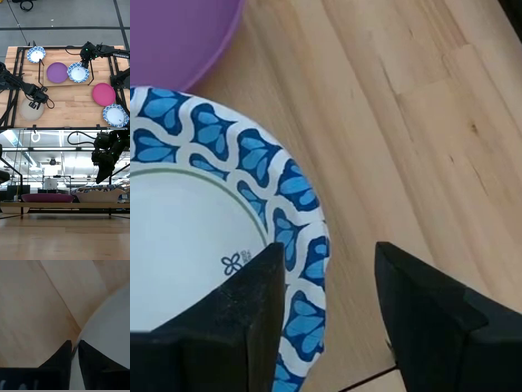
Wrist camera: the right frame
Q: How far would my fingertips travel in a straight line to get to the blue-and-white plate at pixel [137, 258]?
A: 12.8 cm
